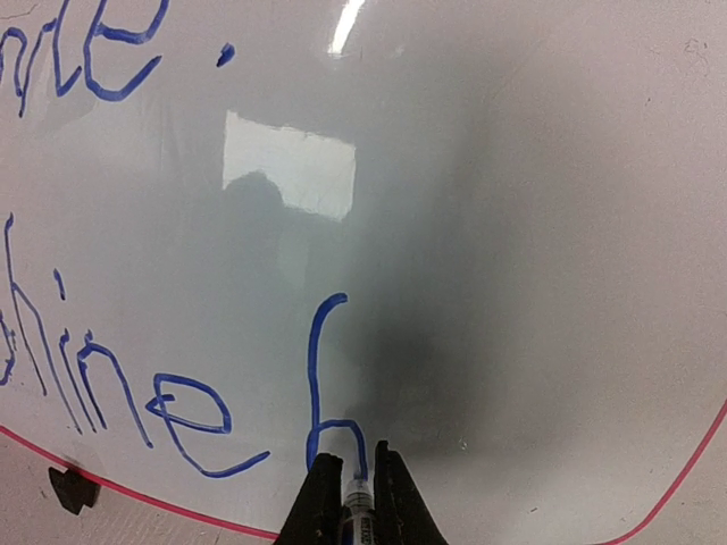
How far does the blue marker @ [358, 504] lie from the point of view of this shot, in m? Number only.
0.075

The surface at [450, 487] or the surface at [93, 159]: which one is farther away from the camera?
surface at [450, 487]

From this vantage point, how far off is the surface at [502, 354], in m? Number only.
0.119

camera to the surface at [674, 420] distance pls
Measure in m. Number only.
0.124

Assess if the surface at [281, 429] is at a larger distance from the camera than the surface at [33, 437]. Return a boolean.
false

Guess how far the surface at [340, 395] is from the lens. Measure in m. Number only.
0.129

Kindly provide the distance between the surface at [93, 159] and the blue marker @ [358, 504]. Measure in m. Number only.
0.130

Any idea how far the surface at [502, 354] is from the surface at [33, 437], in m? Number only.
0.256

